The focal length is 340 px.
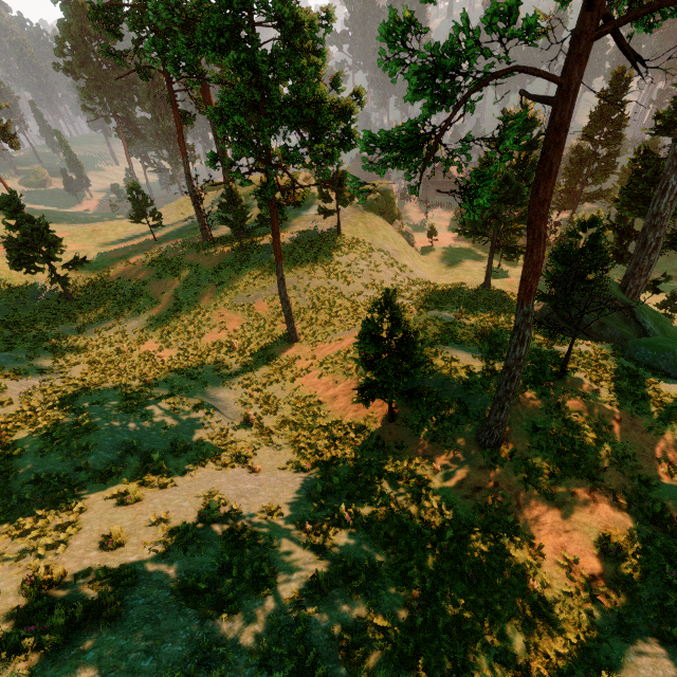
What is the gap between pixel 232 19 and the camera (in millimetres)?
12125

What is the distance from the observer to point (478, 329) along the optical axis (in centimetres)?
2030

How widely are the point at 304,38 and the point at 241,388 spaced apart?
16860 millimetres

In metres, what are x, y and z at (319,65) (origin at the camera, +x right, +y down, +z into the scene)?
(-0.78, -11.54, 14.29)

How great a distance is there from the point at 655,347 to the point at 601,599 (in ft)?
51.8

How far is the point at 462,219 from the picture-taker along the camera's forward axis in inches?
303

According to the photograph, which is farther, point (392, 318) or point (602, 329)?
point (602, 329)

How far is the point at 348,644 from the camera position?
22.2 ft

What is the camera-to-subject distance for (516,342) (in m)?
9.60

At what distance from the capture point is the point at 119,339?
80.8 ft

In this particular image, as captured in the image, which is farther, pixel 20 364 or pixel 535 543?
pixel 20 364

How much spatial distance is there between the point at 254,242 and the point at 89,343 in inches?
673

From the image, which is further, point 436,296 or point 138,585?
point 436,296

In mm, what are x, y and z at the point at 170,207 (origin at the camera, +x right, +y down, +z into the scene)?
(-28836, -22469, 58219)

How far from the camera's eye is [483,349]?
58.5 ft

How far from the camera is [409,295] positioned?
104ft

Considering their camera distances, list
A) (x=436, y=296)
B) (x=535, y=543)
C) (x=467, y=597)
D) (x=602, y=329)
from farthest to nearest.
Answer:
(x=436, y=296), (x=602, y=329), (x=535, y=543), (x=467, y=597)

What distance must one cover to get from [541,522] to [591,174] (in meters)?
58.7

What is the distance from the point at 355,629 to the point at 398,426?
791 centimetres

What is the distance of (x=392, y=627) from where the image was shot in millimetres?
7312

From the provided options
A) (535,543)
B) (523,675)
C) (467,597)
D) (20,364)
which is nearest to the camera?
(523,675)

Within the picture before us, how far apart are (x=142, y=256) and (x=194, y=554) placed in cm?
3303

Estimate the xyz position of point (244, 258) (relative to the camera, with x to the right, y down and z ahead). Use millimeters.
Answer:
(-8660, -7388, 31312)
